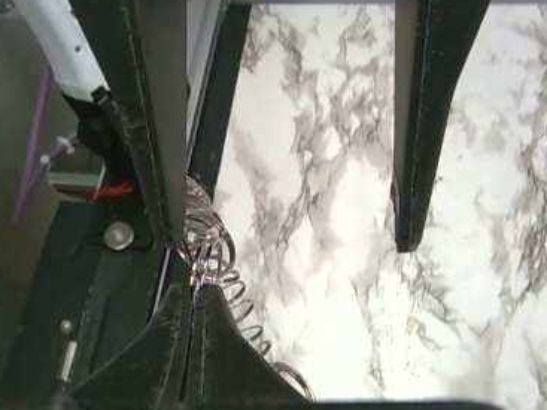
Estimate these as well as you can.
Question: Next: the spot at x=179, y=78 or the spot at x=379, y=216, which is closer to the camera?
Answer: spot at x=179, y=78

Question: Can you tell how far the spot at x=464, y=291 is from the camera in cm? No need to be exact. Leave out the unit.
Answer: 53

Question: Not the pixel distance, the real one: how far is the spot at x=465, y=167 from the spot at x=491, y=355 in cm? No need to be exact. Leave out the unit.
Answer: 19

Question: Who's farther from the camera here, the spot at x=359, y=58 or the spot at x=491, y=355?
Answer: spot at x=359, y=58

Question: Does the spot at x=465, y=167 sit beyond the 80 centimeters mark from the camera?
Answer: No.

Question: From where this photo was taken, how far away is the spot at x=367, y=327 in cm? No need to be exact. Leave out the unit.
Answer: 51

